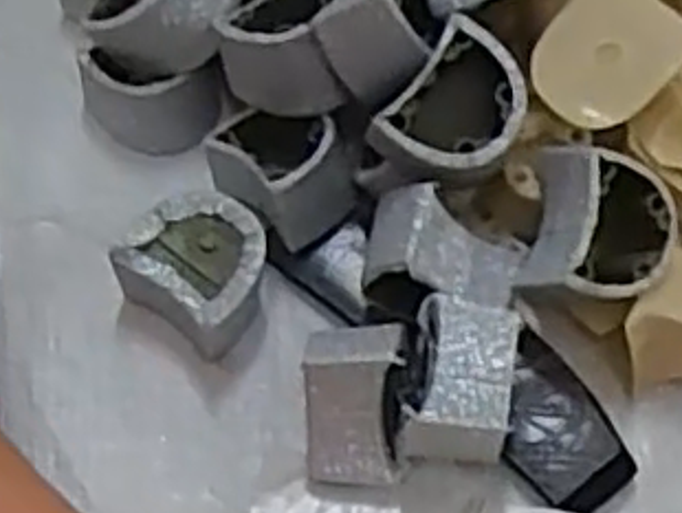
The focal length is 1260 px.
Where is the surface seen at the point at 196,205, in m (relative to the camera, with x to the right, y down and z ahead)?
(-0.052, -0.018, 0.454)

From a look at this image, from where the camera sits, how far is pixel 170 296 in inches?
17.50

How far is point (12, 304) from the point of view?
46.9cm

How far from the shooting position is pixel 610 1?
43.5 centimetres

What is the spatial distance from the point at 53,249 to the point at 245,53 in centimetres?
10.3

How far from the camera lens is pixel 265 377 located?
1.484 ft

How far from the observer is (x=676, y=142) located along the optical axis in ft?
1.45

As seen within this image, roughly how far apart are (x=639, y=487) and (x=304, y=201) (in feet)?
0.50

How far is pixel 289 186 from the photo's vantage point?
1.457 ft

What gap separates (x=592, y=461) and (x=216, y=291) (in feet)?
0.46

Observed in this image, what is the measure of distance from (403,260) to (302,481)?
0.08 meters

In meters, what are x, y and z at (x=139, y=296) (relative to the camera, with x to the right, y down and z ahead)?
(-0.073, 0.015, 0.457)

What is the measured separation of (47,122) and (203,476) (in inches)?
6.58

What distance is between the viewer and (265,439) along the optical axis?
439 millimetres

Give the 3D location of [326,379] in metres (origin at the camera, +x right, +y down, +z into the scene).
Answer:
(-0.005, 0.040, 0.406)

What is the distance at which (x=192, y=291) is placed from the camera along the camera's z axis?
0.44 metres

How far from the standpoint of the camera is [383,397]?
40.8 centimetres

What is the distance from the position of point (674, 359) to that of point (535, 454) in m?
0.06
